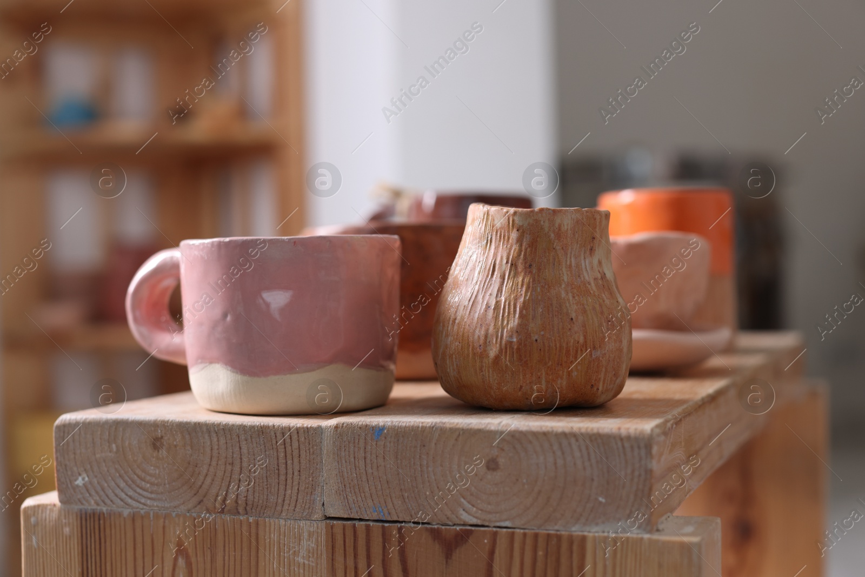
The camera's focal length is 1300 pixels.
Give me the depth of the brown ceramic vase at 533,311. About 21.0 inches
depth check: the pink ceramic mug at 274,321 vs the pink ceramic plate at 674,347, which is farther The pink ceramic plate
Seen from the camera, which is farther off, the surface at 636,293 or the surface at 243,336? The surface at 636,293
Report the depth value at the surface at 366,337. About 22.5 inches
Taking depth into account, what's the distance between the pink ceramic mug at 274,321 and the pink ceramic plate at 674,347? About 8.6 inches
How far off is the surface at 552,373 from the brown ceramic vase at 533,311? About 1.0 inches
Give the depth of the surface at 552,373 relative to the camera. About 20.9 inches
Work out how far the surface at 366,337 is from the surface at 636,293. About 6.4 inches
